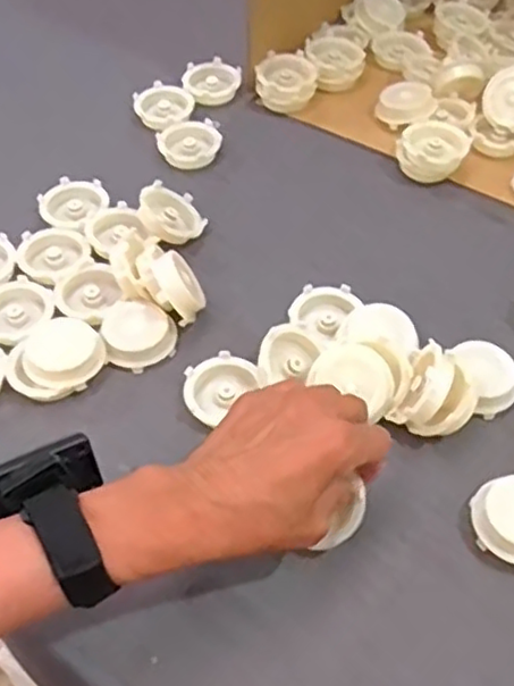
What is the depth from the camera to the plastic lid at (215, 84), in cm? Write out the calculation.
Opposite edges: (181, 80), (242, 80)
True span across the line of sight ~ 6.3 cm
Span in the image = 242 - 181 = 61 px
Focal length ~ 730 px
Depth = focal length * true span / span in the image = 730 * 6.3 / 61 = 75.4 cm
